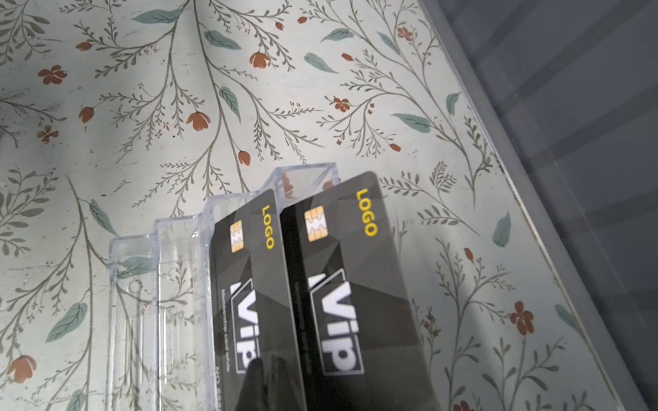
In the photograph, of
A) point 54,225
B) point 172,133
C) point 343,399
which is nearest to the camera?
point 343,399

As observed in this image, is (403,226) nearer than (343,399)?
No

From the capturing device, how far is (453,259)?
0.821 feet

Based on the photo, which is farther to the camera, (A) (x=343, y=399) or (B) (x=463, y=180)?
(B) (x=463, y=180)

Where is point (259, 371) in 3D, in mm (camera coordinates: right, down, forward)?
(-20, 42, 90)

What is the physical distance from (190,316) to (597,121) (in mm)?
306

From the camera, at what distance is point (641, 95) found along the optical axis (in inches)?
9.80

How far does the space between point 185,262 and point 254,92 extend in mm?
131

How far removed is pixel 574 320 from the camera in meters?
0.265

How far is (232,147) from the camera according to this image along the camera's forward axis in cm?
22.4

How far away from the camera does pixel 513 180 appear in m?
0.297

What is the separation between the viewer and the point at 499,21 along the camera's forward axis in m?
0.321

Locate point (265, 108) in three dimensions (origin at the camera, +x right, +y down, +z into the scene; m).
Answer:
(-0.049, -0.069, 0.244)

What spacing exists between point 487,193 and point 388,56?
0.137 metres

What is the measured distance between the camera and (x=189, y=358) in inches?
6.79

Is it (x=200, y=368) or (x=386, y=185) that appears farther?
(x=386, y=185)

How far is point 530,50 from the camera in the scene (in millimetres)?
303

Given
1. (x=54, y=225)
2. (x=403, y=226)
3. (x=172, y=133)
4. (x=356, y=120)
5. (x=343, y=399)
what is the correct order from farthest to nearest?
1. (x=356, y=120)
2. (x=403, y=226)
3. (x=172, y=133)
4. (x=54, y=225)
5. (x=343, y=399)

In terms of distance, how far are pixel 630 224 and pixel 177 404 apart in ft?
1.018

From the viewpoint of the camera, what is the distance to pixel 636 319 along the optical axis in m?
0.272

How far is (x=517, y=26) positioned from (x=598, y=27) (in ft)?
0.200

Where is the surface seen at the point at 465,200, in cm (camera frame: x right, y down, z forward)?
(10.0, -0.4, 27.3)

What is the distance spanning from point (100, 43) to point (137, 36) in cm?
2.7
